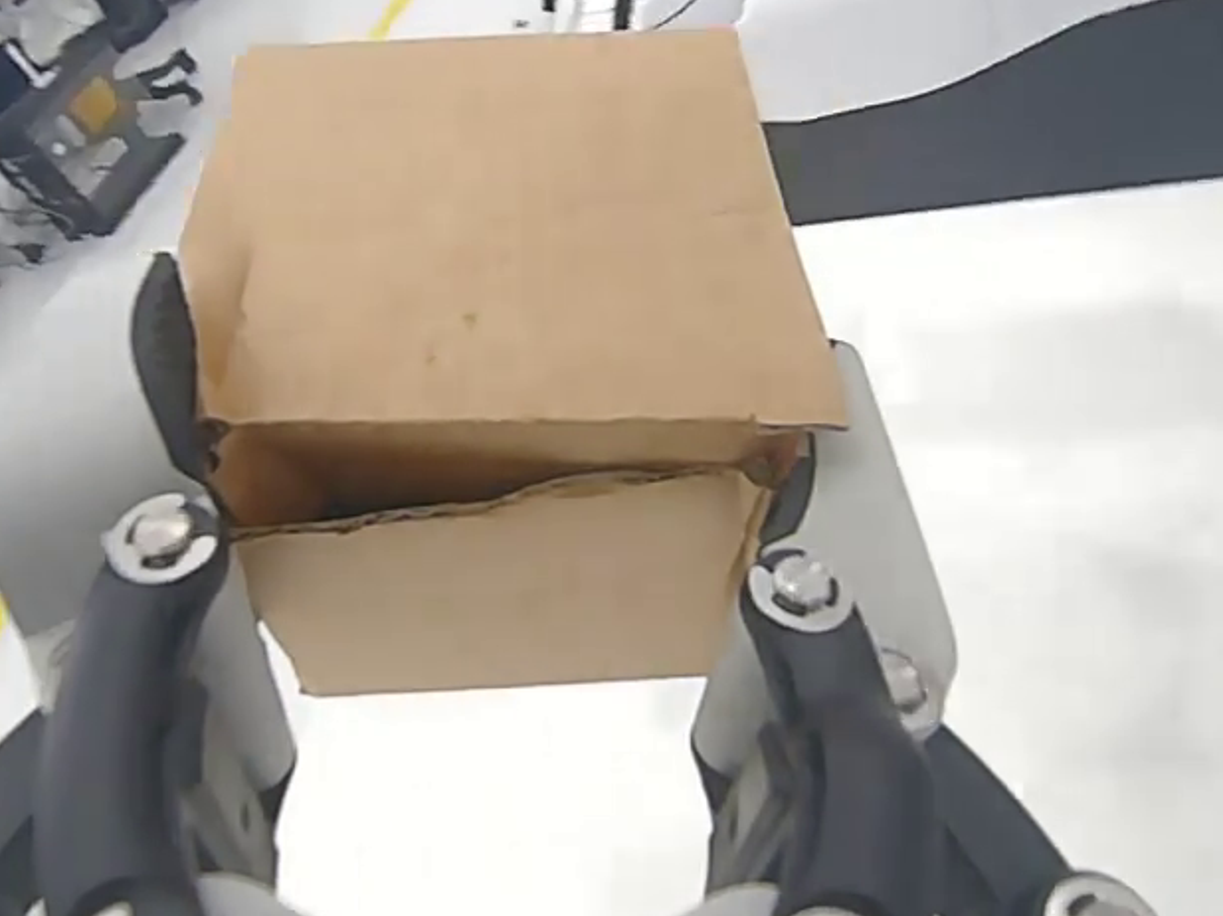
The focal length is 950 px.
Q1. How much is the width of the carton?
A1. 7.3 cm

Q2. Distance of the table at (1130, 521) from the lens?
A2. 47.7 cm

